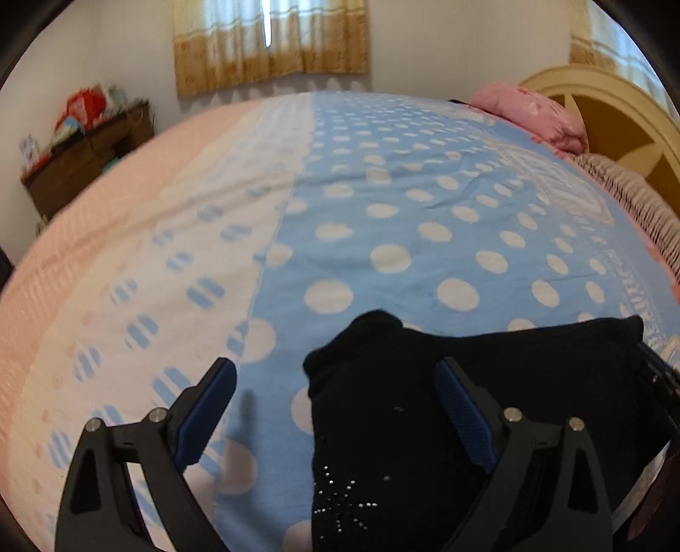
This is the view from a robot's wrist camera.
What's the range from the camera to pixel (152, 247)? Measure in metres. 0.213 metres
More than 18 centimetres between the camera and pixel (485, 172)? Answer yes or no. yes
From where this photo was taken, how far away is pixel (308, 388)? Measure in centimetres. 13.0 centimetres
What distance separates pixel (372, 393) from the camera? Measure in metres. 0.115 metres
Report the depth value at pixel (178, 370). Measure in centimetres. 13.3 centimetres
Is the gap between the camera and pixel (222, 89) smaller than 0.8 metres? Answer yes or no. no
